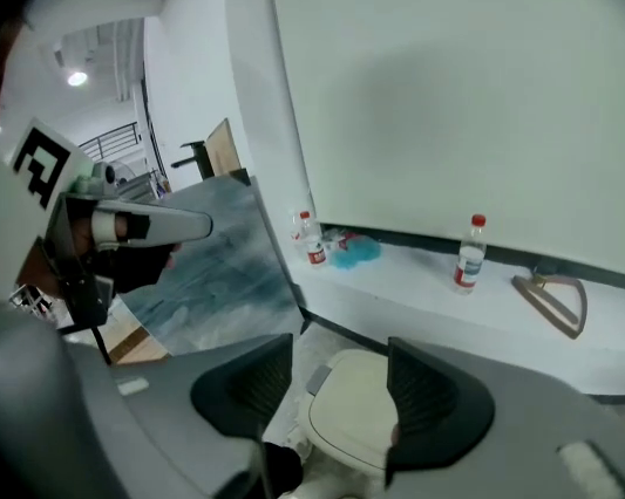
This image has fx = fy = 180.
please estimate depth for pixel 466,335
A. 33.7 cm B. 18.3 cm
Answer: A.
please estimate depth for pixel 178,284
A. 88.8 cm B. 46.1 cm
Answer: B.
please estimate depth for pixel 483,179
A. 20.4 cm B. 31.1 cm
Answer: B.
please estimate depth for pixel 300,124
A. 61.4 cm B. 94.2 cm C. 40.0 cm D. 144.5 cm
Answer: A.
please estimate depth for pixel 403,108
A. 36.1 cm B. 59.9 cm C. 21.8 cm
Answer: A.
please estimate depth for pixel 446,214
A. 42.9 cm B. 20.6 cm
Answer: A.
